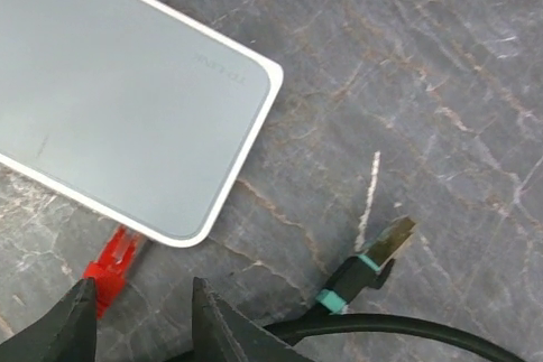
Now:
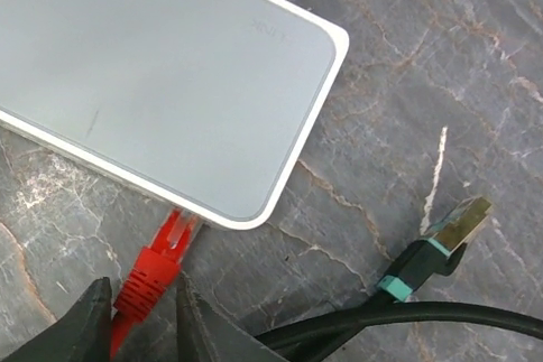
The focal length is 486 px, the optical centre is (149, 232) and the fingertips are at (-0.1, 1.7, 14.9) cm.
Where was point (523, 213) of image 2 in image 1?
[448, 232]
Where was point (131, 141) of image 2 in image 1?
[83, 164]
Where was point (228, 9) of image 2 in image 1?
[171, 43]
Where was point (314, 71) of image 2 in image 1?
[251, 100]
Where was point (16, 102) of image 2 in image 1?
out of view
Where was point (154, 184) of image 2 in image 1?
[100, 204]
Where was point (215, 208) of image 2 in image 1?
[157, 227]
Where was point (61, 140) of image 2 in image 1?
[15, 161]
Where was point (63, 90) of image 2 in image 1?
[19, 115]
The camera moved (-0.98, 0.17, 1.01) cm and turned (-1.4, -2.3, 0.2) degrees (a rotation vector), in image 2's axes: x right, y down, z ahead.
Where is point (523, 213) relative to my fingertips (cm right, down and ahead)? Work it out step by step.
Match in image 1: (448, 232)
Lens distortion: small
Without the rotation = (448, 232) rotated by (1.4, 2.3, -0.2) degrees = (476, 219)
Parallax in x = 476 - 523 = -47 px
Pixels from centre = 476 - 149 = 327 px
Depth = (focal length * move right - pixels from centre * move ahead) / parallax = (486 * (-0.98) - 327 * 1.01) / (-47) = (-476.28 - 330.27) / (-47) = -806.55 / (-47) = 17.2 cm
Right of the camera = (x - centre x) * depth / focal length = (523 - 149) * 17.2 / 486 = 13.2 cm
Down from the camera = (y - centre y) * depth / focal length = (213 - 232) * 17.2 / 486 = -0.7 cm
Offset = (right, down, depth) - fingertips = (13.2, -0.7, 17.2) - (-0.1, 1.7, 14.9) = (13.3, -2.4, 2.3) cm
If I closed now, would that point be between the fingertips? no
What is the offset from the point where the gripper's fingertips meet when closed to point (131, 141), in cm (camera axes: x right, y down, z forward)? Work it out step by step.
Match in image 1: (83, 164)
Lens distortion: small
Without the rotation = (83, 164) rotated by (1.4, 2.3, -0.2) degrees = (102, 152)
Parallax in x = 102 - 131 = -29 px
Pixels from centre = 102 - 149 = -47 px
Depth = (focal length * move right - pixels from centre * move ahead) / parallax = (486 * (-0.98) - (-47) * 1.01) / (-29) = (-476.28 - (-47.47)) / (-29) = -428.81 / (-29) = 14.8 cm
Right of the camera = (x - centre x) * depth / focal length = (131 - 149) * 14.8 / 486 = -0.5 cm
Down from the camera = (y - centre y) * depth / focal length = (141 - 232) * 14.8 / 486 = -2.8 cm
Offset = (right, down, depth) - fingertips = (-0.5, -2.8, 14.8) - (-0.1, 1.7, 14.9) = (-0.4, -4.5, -0.1) cm
If I closed now, would that point be between the fingertips? no
